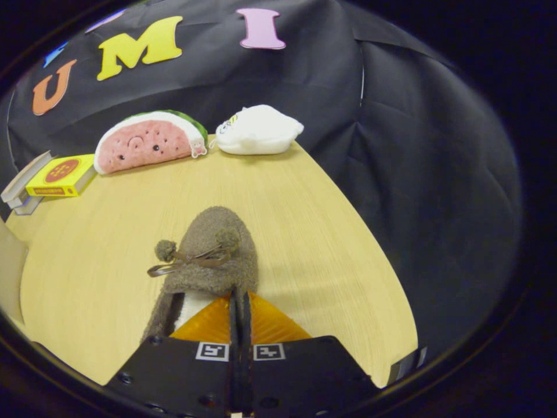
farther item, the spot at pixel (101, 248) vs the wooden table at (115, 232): The wooden table at (115, 232)
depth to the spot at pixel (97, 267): 144 millimetres
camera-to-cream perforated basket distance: Not in this picture
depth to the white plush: 369 millimetres
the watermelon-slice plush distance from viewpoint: 318 millimetres
